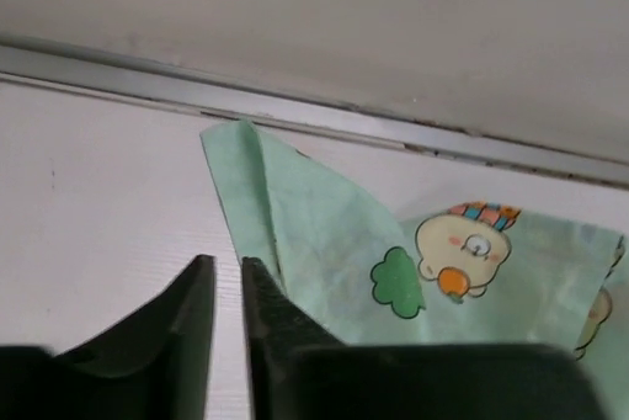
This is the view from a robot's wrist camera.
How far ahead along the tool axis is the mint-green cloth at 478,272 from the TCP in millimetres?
About 138 mm
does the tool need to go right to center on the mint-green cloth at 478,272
Yes
